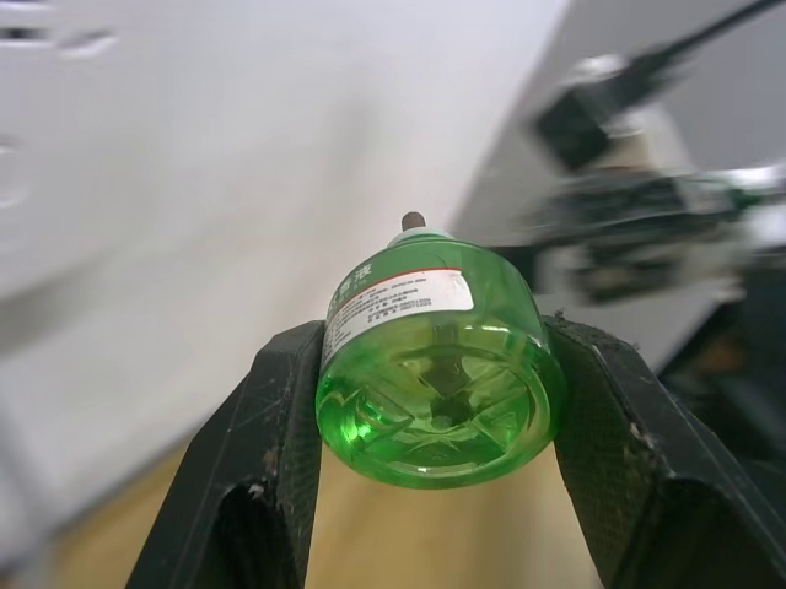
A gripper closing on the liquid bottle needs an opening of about 4 cm.
